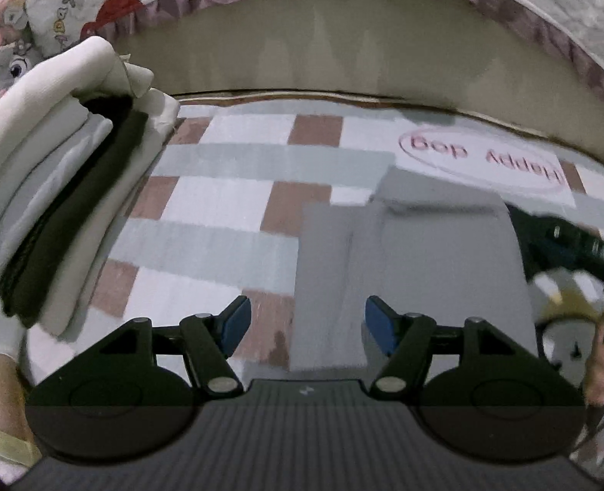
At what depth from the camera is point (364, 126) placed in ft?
1.169

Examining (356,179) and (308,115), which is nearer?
(356,179)

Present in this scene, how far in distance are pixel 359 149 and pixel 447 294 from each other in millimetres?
204

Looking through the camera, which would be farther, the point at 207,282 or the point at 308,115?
the point at 308,115

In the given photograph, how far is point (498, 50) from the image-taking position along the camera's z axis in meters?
0.249

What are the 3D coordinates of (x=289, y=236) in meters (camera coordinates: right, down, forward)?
(-0.013, -0.009, 0.290)

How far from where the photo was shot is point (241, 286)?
0.885 feet

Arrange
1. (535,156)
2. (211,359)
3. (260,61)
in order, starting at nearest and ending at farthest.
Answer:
(211,359)
(535,156)
(260,61)

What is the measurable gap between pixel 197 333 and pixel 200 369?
21 millimetres

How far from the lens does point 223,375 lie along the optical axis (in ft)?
0.219

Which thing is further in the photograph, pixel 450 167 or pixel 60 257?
pixel 450 167

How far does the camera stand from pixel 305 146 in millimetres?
350

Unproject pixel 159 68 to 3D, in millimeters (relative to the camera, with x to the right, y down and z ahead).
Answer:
(-261, -321, 399)

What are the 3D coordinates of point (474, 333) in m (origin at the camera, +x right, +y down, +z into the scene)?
(0.056, 0.029, 0.078)

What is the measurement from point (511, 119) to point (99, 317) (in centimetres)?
65.0

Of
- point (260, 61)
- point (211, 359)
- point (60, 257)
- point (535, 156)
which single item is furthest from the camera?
point (260, 61)

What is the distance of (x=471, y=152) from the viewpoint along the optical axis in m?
0.316

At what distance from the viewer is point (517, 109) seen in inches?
12.44

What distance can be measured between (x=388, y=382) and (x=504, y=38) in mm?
428

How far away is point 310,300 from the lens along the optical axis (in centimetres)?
25.3

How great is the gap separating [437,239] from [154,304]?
0.975 feet

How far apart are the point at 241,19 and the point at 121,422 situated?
0.451m

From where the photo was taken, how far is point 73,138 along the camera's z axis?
0.234 meters
